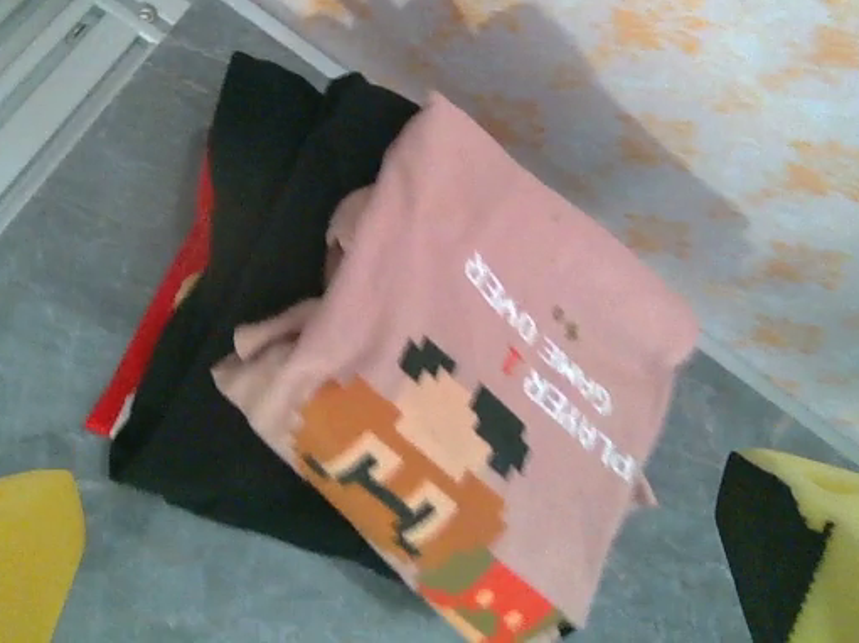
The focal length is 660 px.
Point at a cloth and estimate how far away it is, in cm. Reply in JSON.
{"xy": [469, 394], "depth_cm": 28.6}
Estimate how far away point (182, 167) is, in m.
0.37
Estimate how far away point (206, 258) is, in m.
0.33
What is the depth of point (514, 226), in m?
0.33
